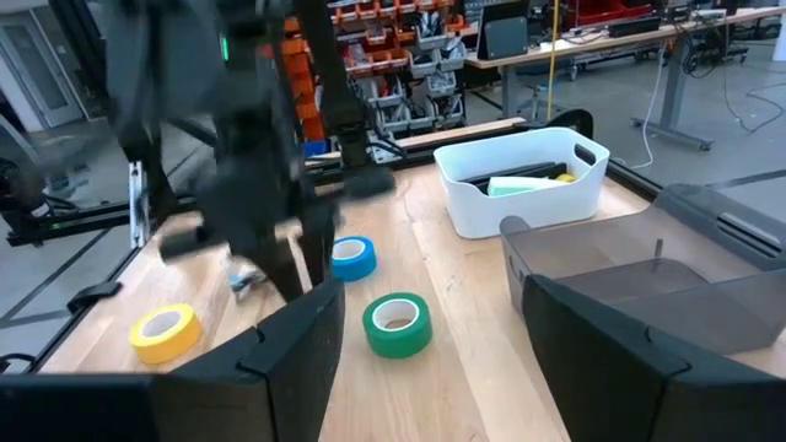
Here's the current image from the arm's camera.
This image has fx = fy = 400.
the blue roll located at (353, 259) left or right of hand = left
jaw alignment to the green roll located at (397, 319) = left: 8 mm, down: 153 mm
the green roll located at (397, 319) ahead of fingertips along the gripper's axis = 212 mm
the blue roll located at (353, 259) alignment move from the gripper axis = left: 58 mm, down: 141 mm
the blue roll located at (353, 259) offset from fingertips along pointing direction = 313 mm
